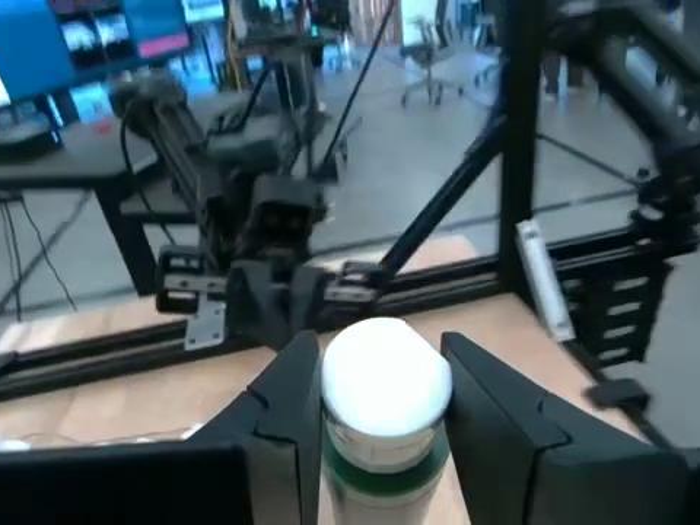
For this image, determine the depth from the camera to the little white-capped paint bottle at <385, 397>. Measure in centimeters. 9.5 cm.
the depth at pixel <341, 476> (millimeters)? 105 mm.
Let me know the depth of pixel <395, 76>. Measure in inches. 182.8 in.
